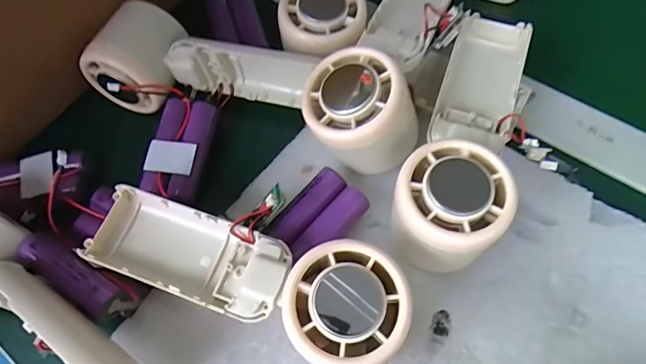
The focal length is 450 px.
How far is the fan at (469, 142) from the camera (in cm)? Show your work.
Endpoints: (477, 14), (441, 272)
Real size ≈ 14.8 cm
Size in the image = √((477 - 441)² + (272 - 14)²) = 260 px
Depth = focal length × real size / size in the image = 450 × 14.8 / 260 = 25.6 cm
